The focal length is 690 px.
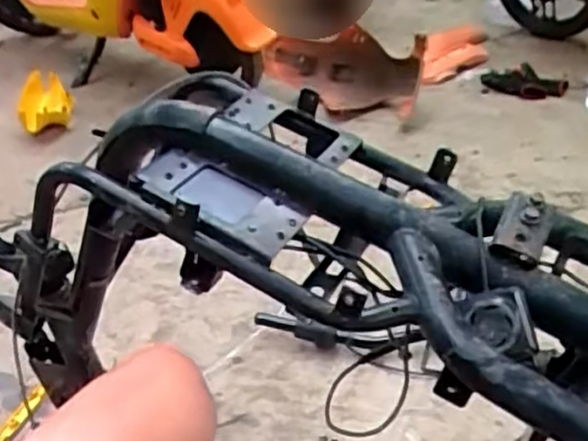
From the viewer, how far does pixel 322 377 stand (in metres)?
1.059

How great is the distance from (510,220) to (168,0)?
1096 mm

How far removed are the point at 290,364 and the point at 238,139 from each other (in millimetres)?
595

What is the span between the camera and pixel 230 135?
571 millimetres

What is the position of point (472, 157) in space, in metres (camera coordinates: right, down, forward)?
(0.390, -0.138, 1.529)

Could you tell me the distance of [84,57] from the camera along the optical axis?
186.3 centimetres

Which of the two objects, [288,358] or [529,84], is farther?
[529,84]

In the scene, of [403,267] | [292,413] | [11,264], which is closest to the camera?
[403,267]

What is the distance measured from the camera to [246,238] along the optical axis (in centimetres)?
52.7

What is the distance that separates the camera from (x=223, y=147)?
1.892 ft

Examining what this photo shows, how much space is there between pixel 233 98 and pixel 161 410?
326 millimetres

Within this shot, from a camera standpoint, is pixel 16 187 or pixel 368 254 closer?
pixel 368 254

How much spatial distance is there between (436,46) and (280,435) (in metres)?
1.090

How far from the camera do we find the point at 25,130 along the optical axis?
64.98 inches

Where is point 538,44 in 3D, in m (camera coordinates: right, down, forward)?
(0.720, -0.519, 2.068)

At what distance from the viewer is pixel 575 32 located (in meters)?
2.137

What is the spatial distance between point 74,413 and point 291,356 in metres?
0.652

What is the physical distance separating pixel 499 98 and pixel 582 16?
1.993 ft

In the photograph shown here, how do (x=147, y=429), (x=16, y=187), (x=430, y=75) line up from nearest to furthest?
1. (x=147, y=429)
2. (x=16, y=187)
3. (x=430, y=75)

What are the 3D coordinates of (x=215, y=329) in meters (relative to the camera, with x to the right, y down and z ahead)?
(-0.129, 0.180, 1.133)

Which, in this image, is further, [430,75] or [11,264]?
[430,75]

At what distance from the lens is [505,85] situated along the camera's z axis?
5.820 ft

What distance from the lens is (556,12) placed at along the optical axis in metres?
2.363
